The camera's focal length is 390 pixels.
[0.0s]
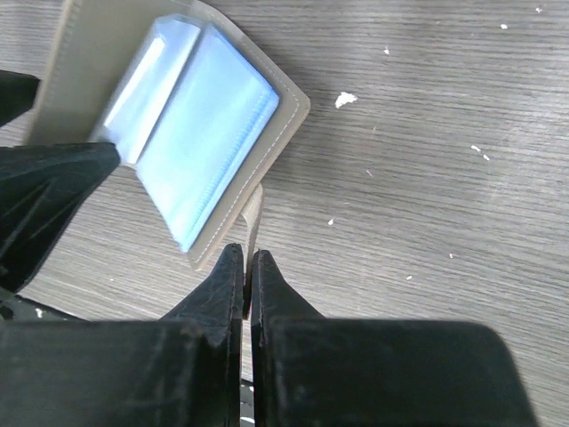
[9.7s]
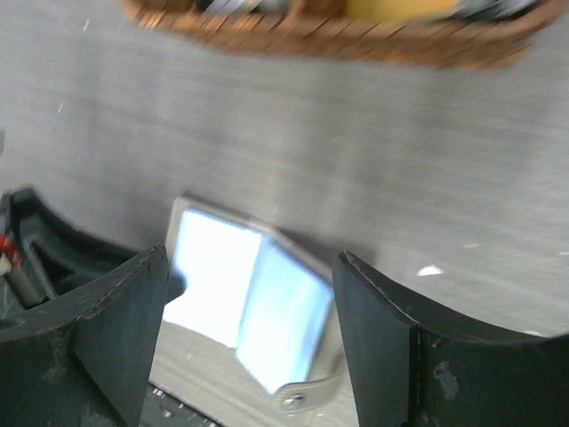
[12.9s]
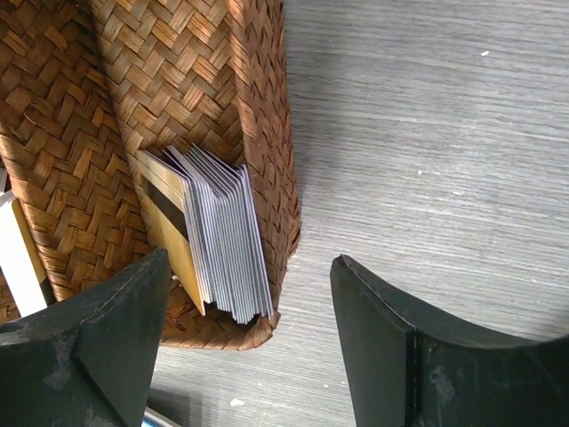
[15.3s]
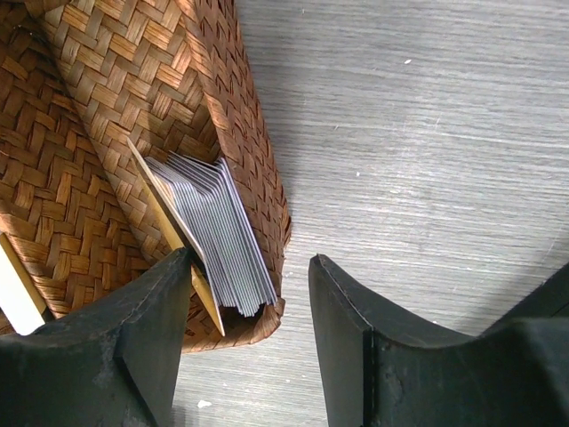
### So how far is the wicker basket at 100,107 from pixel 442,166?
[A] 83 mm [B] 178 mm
B

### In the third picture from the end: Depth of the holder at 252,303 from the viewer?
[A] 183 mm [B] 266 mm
B

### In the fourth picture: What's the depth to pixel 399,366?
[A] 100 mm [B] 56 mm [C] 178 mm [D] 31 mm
B

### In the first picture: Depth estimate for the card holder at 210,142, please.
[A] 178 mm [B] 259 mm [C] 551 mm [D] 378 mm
A

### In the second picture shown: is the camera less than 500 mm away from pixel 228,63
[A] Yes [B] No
A

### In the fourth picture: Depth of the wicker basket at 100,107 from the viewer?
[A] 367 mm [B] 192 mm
B

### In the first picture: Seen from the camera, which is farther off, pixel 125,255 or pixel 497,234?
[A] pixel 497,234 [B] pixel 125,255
B

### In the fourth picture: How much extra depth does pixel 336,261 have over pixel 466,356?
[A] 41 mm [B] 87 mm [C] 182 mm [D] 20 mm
C

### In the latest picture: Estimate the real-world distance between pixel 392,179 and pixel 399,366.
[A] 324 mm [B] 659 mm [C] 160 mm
C

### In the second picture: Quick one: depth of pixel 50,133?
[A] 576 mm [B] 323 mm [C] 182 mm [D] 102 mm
B

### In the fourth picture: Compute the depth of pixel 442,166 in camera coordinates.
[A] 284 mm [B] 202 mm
B

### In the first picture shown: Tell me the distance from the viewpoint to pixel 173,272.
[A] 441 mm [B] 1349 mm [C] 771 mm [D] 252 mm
D

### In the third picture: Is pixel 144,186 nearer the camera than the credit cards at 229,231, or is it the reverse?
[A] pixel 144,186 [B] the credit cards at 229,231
B

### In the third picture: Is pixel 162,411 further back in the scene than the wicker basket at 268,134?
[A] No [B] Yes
B

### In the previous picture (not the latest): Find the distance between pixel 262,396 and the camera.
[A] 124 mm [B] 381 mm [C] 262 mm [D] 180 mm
C

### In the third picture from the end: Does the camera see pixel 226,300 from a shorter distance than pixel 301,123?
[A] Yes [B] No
B

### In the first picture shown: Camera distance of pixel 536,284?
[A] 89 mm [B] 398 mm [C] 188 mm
C

